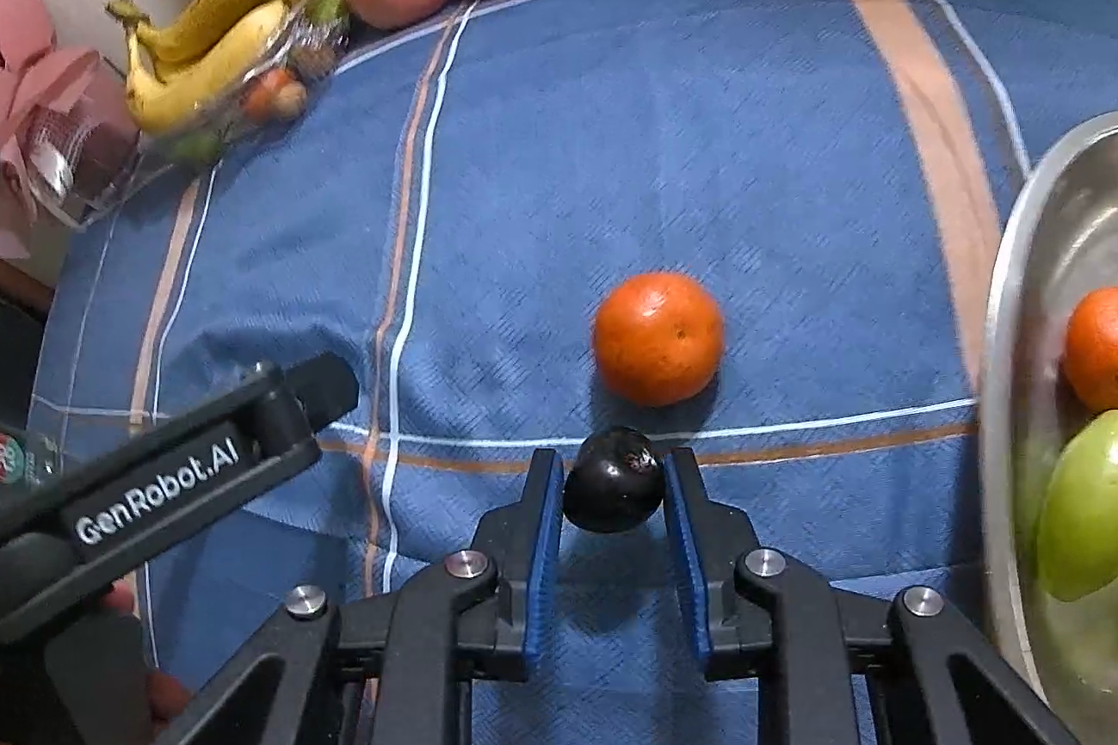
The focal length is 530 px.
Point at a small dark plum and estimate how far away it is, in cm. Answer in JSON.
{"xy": [616, 484], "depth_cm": 11.8}
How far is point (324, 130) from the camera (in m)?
0.254
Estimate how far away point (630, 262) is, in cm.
17.4
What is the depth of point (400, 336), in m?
0.191
